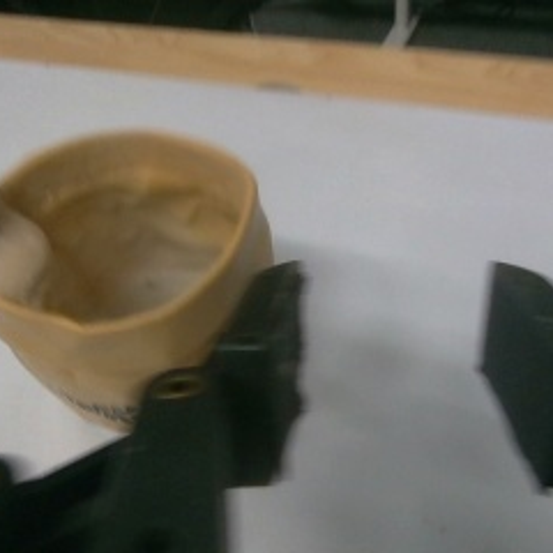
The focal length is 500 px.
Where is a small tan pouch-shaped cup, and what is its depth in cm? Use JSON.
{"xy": [139, 199], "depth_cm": 16.2}
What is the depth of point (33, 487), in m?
0.060
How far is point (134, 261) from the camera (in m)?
0.185
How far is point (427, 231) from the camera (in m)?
0.219
